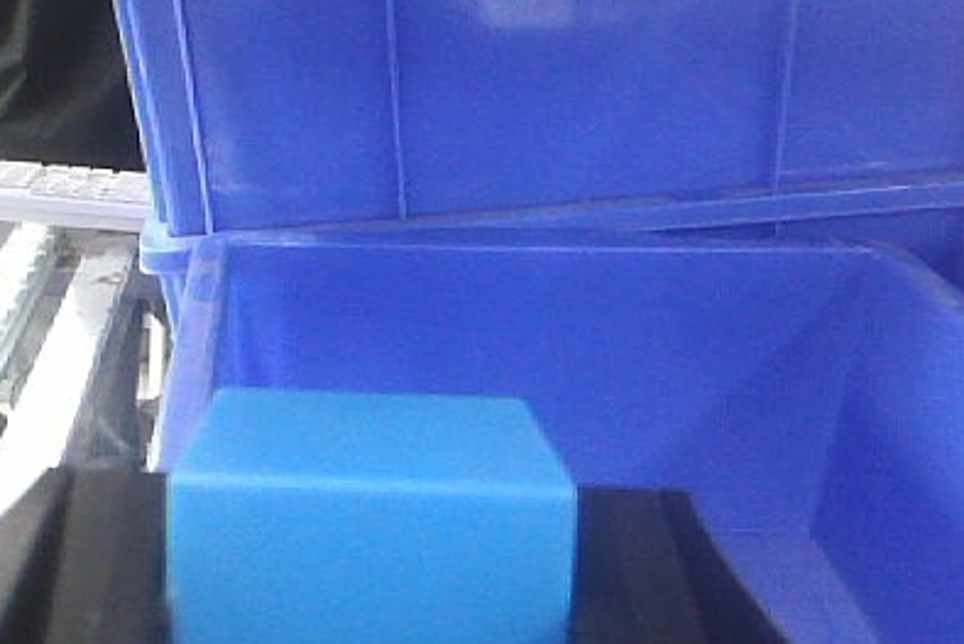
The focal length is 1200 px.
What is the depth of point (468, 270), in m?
0.60
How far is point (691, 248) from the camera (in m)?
0.60
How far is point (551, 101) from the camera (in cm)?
59.8
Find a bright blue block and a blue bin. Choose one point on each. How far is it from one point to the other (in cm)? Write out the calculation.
Bright blue block: pixel (365, 618), depth ≈ 10.4 cm
Blue bin: pixel (752, 380), depth ≈ 62.2 cm
Difference across the image ≈ 21.6 cm
Depth difference = 62.2 - 10.4 = 51.8 cm
Total distance = sqrt(difference across the image^2 + depth difference^2) = sqrt(21.6^2 + 51.8^2) = 56.1 cm
